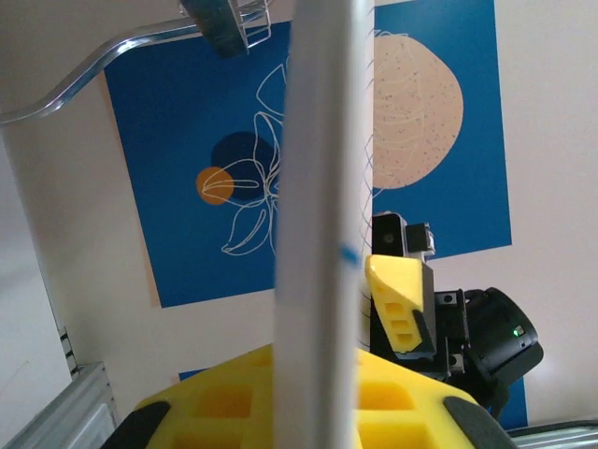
the point at (557, 412) depth value:
69.3 centimeters
the point at (569, 351) depth value:
67.1 centimeters
the point at (437, 324) depth value:
25.4 centimeters
the point at (116, 391) depth value:
65.3 centimeters
the point at (112, 236) depth value:
60.3 centimeters
